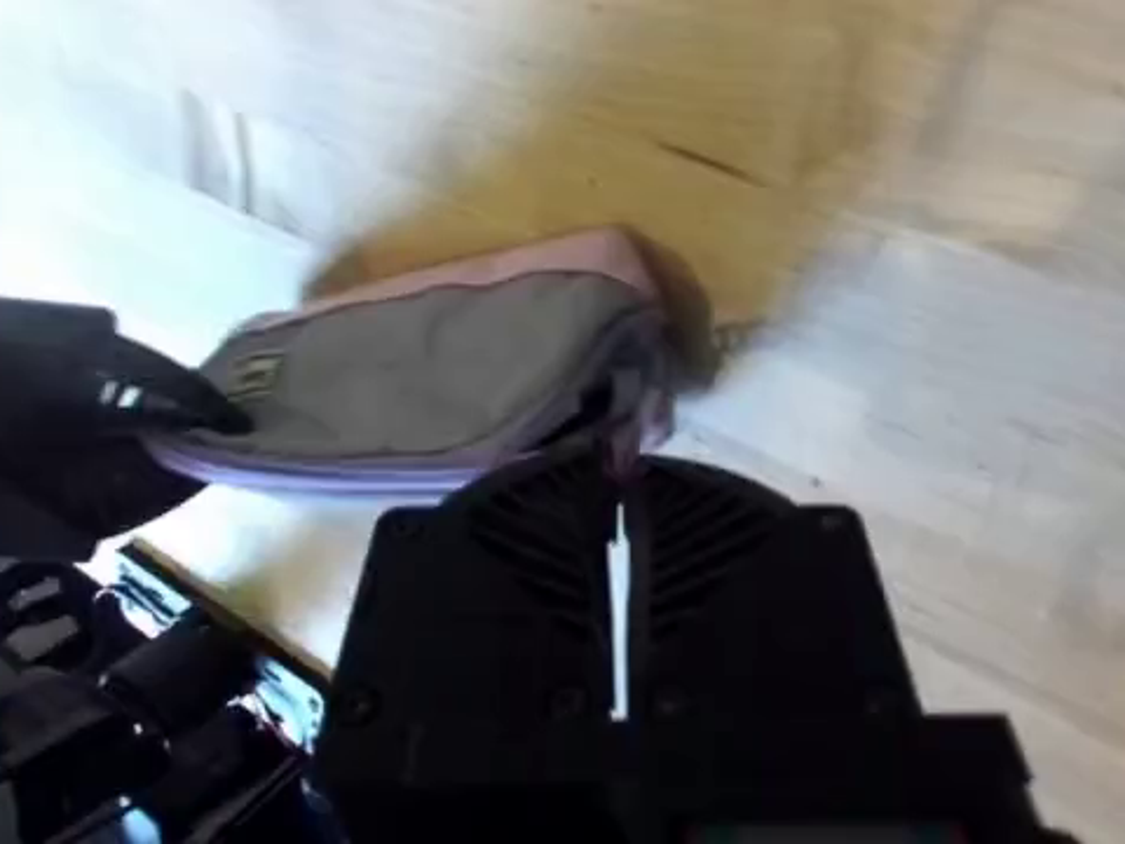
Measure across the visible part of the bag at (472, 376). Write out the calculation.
Physical size ≈ 19.0 cm
Edge pixels: (154, 451), (665, 332)
Size in the image = √((665 − 154)² + (451 − 332)²) = 525 px
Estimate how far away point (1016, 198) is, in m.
0.23
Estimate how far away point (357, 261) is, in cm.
37.3
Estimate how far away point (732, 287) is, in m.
0.29
